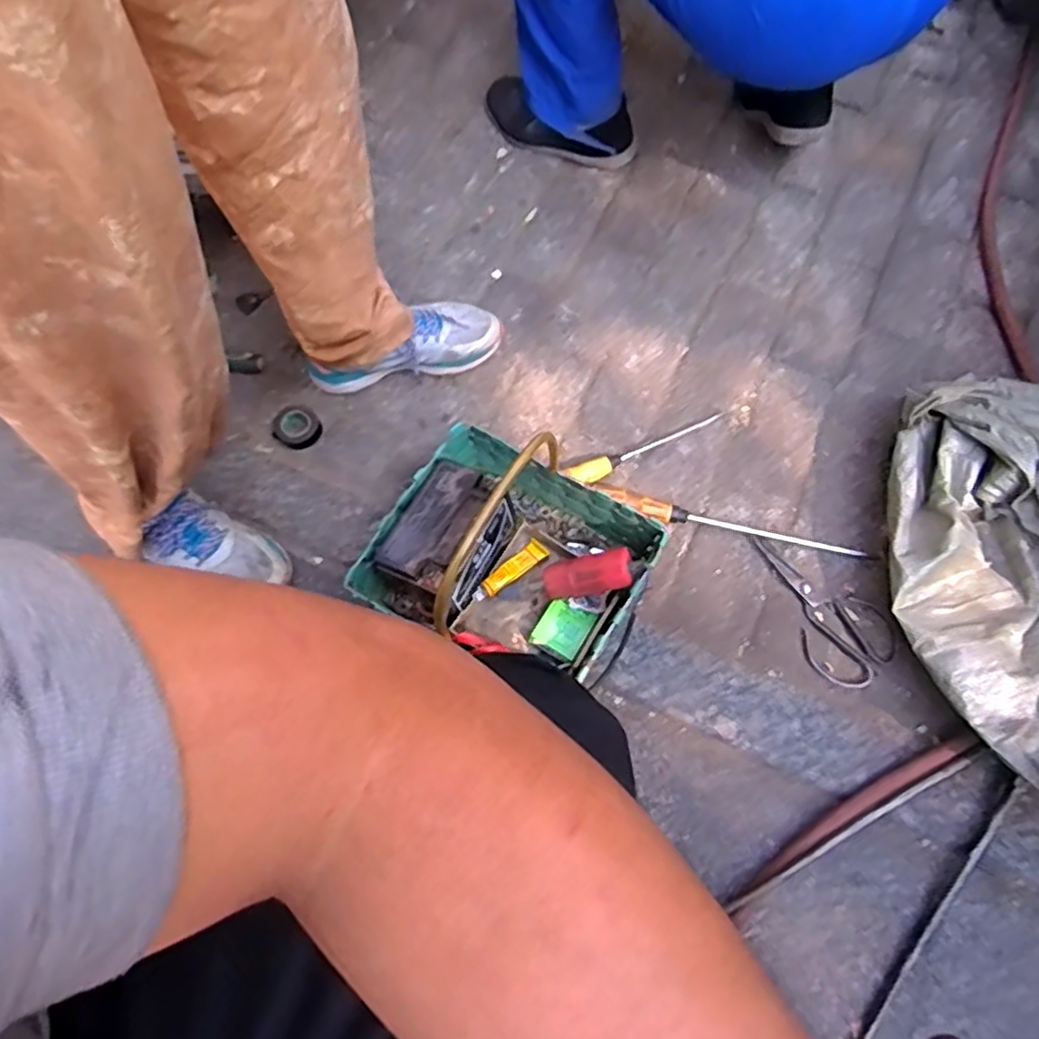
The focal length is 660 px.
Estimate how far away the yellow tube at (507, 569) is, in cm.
76.5
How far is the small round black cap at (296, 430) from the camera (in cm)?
90.3
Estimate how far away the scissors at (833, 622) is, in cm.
78.2
